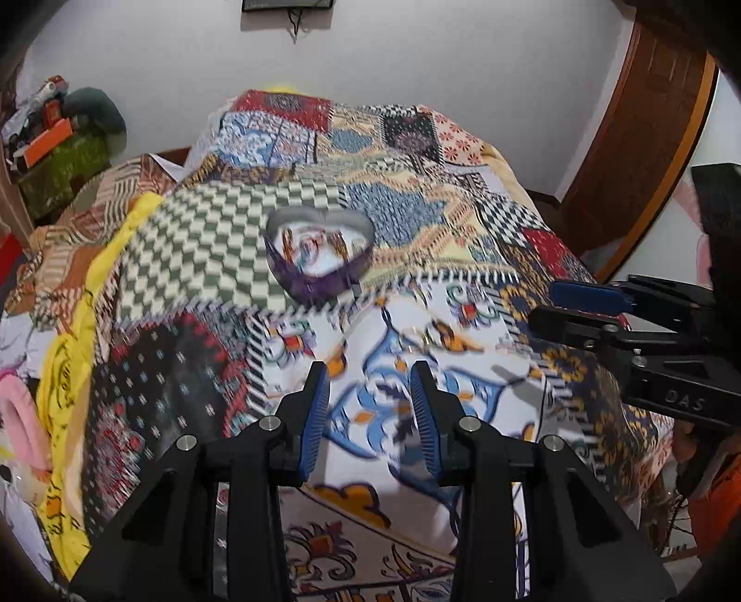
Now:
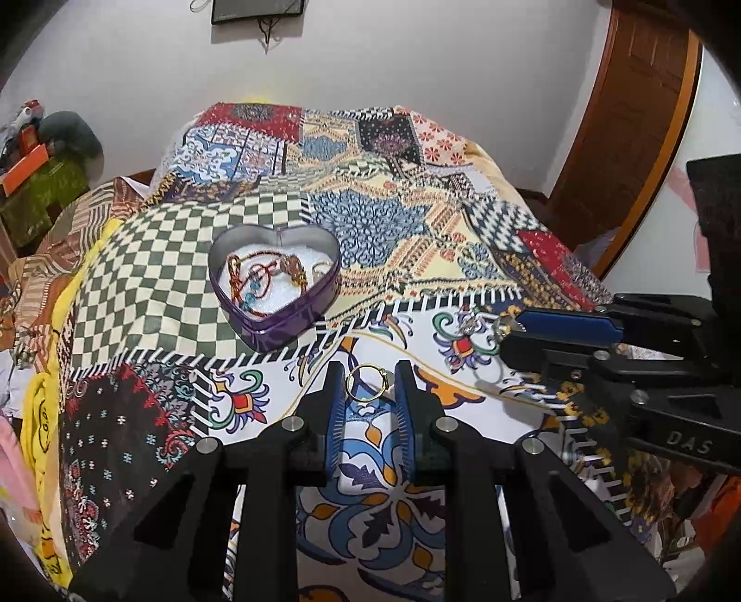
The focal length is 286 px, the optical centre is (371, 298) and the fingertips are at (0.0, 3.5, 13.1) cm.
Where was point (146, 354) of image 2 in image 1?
[207, 304]
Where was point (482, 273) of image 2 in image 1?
[488, 259]
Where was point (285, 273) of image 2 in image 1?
[331, 245]
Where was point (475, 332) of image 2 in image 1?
[479, 301]
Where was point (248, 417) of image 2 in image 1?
[300, 355]
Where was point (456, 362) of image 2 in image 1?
[464, 322]
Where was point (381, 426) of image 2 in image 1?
[407, 360]
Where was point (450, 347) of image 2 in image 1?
[459, 309]
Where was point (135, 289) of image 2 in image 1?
[193, 251]
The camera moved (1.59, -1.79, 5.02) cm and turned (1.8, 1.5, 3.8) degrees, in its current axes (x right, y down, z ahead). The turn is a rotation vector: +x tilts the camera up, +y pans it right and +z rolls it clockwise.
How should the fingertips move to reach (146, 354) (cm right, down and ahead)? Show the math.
Same point in image 1: (207, 304)
Lens distortion: too large to triangulate
Depth: about 14.2 cm
Right of the camera: about -14.8 cm
Down from the camera: about 3.7 cm
From the fingertips = (right, down, depth) - fingertips = (-14.8, 3.7, 14.2) - (0.0, 3.5, 13.1) = (-14.8, 0.2, 1.1) cm
Between the fingers? no
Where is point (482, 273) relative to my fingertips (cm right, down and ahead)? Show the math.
Same point in image 1: (488, 259)
Lens distortion: too large to triangulate
Depth: about 22.8 cm
Right of the camera: about 9.4 cm
Down from the camera: about -2.1 cm
From the fingertips = (right, down, depth) - fingertips = (9.4, -2.1, 22.8) - (0.0, 3.5, 13.1) = (9.4, -5.6, 9.7) cm
Between the fingers? no
